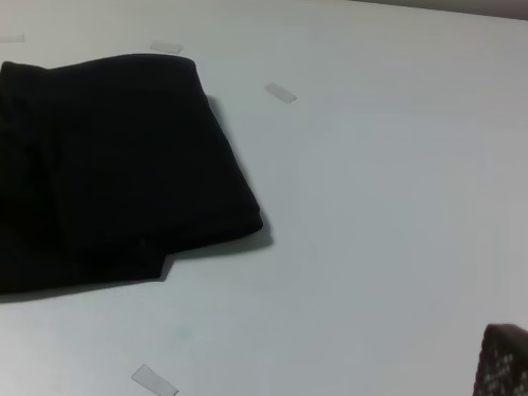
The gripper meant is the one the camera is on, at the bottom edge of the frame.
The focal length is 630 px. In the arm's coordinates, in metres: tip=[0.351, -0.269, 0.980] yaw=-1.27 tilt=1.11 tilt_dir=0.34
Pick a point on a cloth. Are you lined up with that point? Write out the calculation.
Cloth: pixel (70, 175)
Spot straight below the gripper: below the picture
Error right in the picture ≈ -0.121 m
Error up in the picture ≈ 0.271 m
Picture right, in the arm's axes = (cos(yaw), sin(yaw)) = (cos(-1.27), sin(-1.27)) = (0.296, -0.955)
Picture up, in the arm's axes = (-sin(yaw), cos(yaw)) = (0.955, 0.296)
Move = error right × picture right + error up × picture up = -0.121 × (0.296, -0.955) + 0.271 × (0.955, 0.296) = (0.223, 0.196) m
Target = tip + move = (0.351, -0.269) + (0.223, 0.196) = (0.574, -0.073) m
Length of the move = √(0.223² + 0.196²) = 0.297 m
Lined up (within 0.02 m)? 0.297 ≥ 0.02, so no
